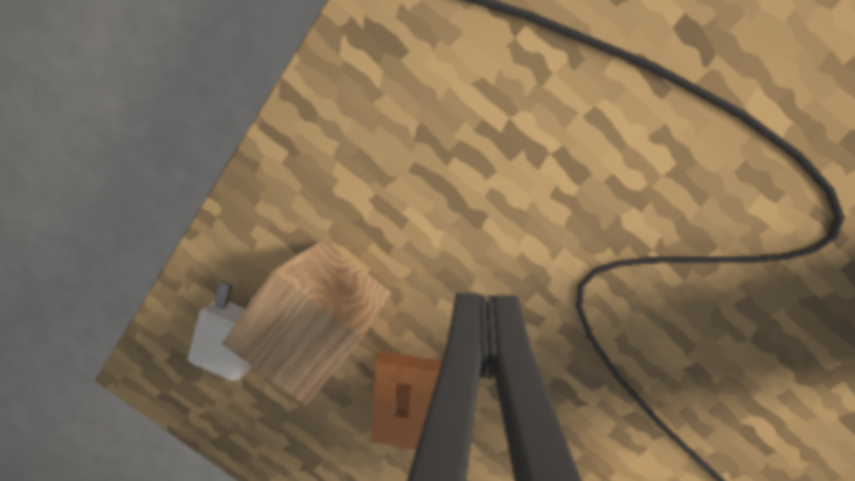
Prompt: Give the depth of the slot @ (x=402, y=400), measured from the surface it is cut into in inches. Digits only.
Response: 0.3

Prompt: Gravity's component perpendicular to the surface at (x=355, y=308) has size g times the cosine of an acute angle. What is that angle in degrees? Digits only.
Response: 90

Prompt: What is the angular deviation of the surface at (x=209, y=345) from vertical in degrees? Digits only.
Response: 90

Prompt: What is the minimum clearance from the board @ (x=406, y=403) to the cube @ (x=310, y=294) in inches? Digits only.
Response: 0.8

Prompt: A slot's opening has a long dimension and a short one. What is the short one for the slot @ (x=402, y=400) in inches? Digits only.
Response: 0.4

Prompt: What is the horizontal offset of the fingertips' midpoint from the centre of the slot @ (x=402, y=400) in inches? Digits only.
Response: 4.7

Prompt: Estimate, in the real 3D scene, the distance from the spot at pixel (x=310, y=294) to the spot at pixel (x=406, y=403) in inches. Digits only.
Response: 4.6

